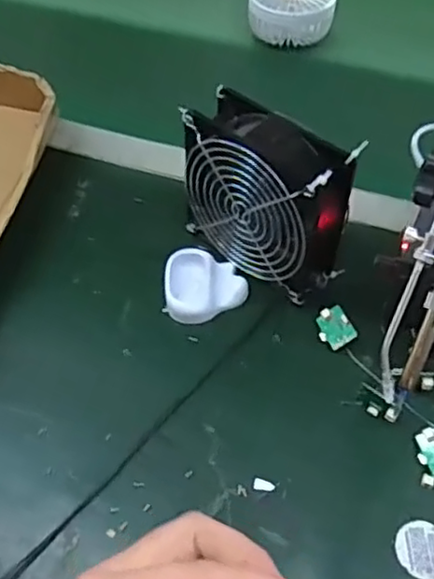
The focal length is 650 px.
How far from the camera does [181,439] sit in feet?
1.42

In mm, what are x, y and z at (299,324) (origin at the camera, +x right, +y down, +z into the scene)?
(60, 26, 483)

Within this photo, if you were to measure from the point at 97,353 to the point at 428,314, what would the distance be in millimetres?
241

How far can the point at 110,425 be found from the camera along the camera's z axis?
437 millimetres

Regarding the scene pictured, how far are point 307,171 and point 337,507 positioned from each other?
210 mm

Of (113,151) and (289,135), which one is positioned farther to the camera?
(113,151)

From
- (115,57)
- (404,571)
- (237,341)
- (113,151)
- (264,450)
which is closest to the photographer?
(404,571)

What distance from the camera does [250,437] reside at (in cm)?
43.3

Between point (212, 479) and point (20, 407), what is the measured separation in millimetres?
142

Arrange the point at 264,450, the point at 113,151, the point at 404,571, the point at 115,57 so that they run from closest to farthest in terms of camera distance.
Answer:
the point at 404,571 < the point at 264,450 < the point at 113,151 < the point at 115,57

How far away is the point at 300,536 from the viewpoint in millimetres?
393

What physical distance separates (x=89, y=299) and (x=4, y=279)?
7.1 cm

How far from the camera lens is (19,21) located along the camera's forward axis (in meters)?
0.94

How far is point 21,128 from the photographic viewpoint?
0.55 m

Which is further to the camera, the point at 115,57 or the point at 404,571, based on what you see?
the point at 115,57

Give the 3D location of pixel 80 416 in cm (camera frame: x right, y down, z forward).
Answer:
(-9.4, 8.7, 44.2)

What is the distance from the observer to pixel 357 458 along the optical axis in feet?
1.39

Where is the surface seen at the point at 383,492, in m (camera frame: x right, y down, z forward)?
(0.104, 0.128, 0.408)

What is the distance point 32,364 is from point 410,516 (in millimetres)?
273

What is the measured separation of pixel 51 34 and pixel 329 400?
2.491ft

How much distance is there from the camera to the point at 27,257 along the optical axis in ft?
1.75

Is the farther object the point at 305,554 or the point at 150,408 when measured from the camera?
the point at 150,408

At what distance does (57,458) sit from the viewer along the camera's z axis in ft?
1.39
